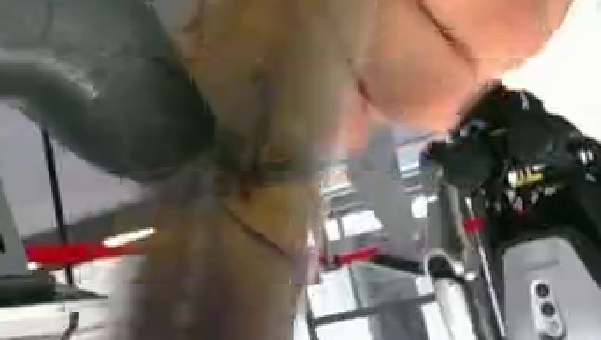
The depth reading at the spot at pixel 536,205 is 1.82 metres.
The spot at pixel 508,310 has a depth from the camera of 1.76 metres.
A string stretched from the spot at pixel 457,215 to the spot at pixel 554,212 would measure 0.25 metres.
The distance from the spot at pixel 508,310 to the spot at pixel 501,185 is 0.30 metres.
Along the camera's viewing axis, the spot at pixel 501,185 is 1.86 metres out.
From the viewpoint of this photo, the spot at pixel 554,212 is 1.77 metres away.
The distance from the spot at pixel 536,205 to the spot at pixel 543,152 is 0.16 metres.
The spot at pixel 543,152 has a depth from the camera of 1.72 metres.
